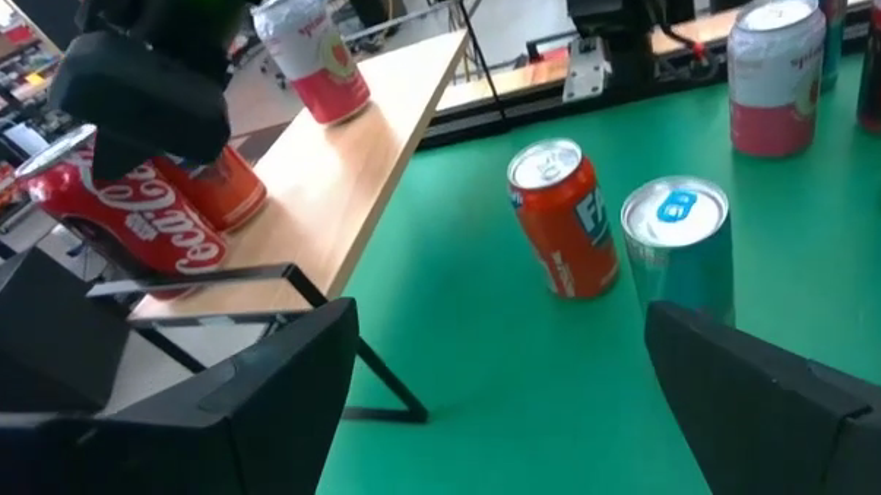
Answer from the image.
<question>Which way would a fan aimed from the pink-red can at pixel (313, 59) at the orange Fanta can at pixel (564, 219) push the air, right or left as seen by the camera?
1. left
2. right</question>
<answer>2</answer>
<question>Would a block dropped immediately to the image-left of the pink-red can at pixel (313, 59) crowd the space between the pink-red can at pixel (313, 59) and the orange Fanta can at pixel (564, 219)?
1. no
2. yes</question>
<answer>1</answer>
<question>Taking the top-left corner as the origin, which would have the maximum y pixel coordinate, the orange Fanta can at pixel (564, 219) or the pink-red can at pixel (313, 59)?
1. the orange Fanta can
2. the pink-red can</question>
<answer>1</answer>
